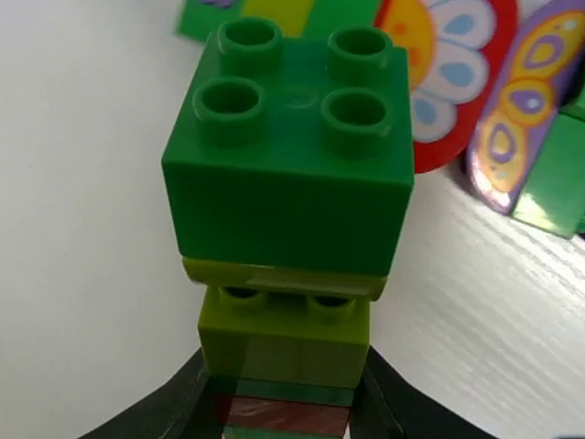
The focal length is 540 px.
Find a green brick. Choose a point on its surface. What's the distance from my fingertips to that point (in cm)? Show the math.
Where the fingertips would meet: at (285, 355), depth ≈ 14.9 cm
Green brick: at (290, 172), depth ≈ 6.6 cm
Forward = object depth - fingertip depth = 6.6 - 14.9 = -8.3 cm
Right of the fingertips ≈ 0.2 cm
Down from the fingertips ≈ -3.4 cm
Straight-line distance = sqrt(forward^2 + right^2 + down^2) = sqrt((-8.3)^2 + 0.2^2 + (-3.4)^2) = 9.0 cm
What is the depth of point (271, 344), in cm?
10.2
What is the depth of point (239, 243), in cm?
7.7
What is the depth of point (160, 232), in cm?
21.1
